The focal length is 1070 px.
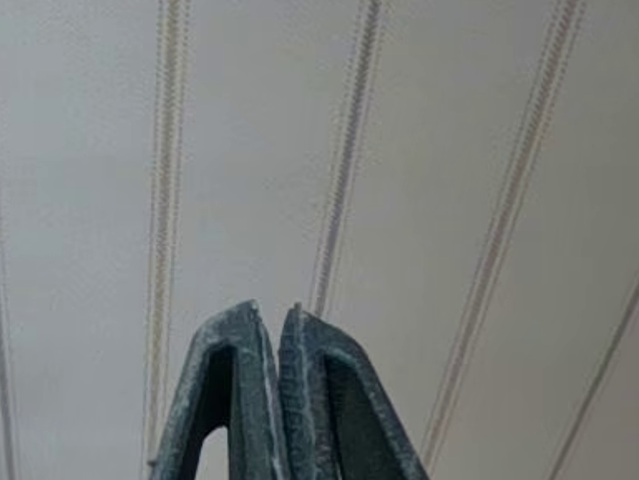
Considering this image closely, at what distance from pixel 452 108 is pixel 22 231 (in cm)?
28.6

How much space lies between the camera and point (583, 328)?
829 mm

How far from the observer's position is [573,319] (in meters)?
0.82

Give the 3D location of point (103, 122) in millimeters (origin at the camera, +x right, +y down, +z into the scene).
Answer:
(-134, -71, 663)

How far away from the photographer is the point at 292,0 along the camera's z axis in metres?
0.64

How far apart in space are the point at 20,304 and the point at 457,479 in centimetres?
40.3

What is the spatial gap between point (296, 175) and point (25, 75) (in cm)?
18.2

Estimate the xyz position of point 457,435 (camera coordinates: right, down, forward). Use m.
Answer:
(0.109, 0.160, 0.880)

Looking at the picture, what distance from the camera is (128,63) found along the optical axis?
0.64 m

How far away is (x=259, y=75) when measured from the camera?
0.66 metres

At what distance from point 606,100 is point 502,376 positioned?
23.4 cm

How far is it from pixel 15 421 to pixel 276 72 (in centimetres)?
34.6

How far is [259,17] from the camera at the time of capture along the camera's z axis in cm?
63.8

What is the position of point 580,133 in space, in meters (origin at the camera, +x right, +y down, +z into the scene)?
(0.162, -0.064, 0.723)

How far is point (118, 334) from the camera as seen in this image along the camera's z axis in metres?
0.77

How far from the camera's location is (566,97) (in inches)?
27.82

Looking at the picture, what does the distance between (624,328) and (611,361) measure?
0.106 ft

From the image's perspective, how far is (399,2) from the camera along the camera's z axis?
0.65 m
